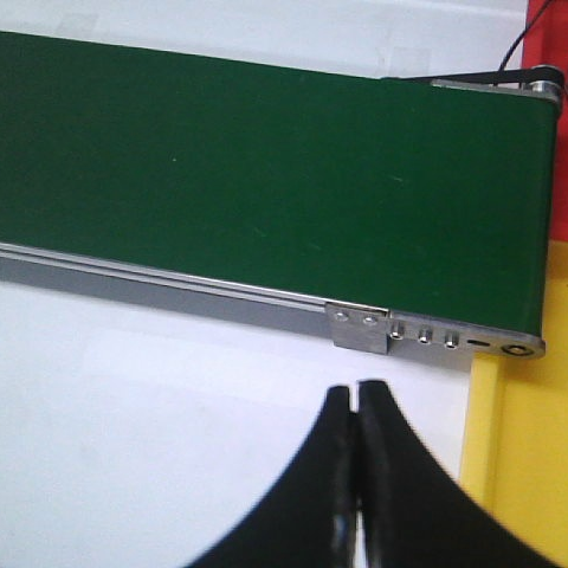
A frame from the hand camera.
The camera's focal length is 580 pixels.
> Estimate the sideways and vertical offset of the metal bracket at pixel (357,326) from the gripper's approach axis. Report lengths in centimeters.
To center the metal bracket at pixel (357,326) on the tool axis, the gripper moves 0.1 centimetres to the left and 7.0 centimetres down.
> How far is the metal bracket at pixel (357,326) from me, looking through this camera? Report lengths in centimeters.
I'd estimate 32.1 centimetres.
